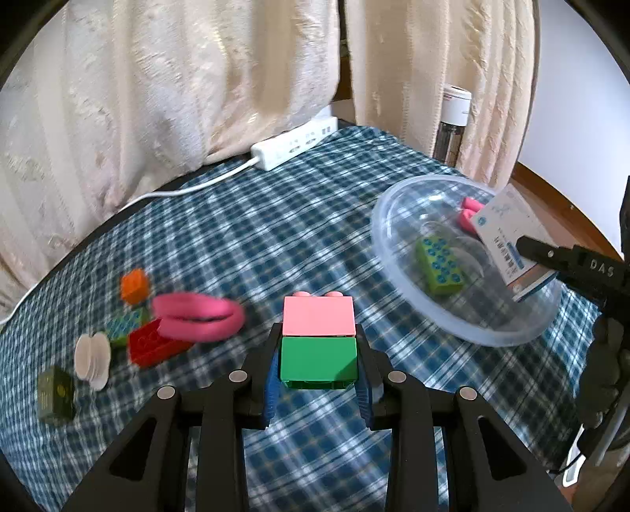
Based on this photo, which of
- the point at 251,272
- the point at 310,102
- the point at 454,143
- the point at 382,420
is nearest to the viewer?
the point at 382,420

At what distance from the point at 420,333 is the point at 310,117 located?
380 millimetres

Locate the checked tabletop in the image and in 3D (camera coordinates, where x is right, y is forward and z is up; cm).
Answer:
[276, 244], at (-4.3, 25.9, 2.3)

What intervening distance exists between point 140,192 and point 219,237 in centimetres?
25.6

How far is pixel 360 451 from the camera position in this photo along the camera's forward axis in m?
0.130

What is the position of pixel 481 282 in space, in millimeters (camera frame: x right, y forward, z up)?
(168, 205, -16)

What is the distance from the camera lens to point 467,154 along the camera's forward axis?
27.76 inches

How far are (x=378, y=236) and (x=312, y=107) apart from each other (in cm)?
27.3

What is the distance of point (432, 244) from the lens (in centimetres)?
22.0

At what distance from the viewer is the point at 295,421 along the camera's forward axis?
0.486 ft

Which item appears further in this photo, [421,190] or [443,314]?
[421,190]

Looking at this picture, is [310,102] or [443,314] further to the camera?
[310,102]

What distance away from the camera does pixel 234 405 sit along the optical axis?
0.066 metres

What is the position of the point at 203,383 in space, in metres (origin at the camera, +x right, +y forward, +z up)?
(-0.092, 0.168, -0.096)

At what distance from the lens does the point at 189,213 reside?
0.317 meters

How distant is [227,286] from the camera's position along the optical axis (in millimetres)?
228

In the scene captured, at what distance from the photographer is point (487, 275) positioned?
0.686 ft

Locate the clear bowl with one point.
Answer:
(394,252)

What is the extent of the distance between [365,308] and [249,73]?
0.434 meters

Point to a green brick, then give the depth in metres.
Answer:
[439,266], 0.203 metres
